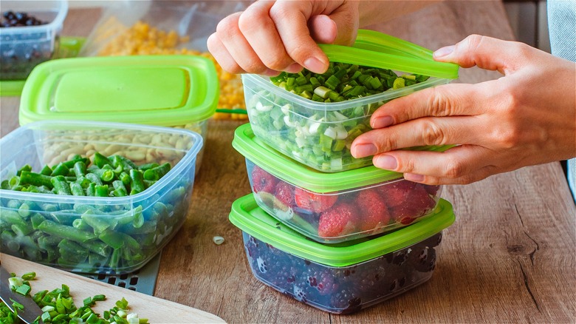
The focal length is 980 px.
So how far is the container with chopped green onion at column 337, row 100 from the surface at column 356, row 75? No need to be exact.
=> 3 centimetres
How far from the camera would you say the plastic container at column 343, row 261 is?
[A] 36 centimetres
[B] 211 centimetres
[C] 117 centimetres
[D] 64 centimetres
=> [D] 64 centimetres
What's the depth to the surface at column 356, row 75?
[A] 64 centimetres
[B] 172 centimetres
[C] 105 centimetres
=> [A] 64 centimetres
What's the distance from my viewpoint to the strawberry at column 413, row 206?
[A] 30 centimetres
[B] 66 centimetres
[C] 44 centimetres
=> [B] 66 centimetres
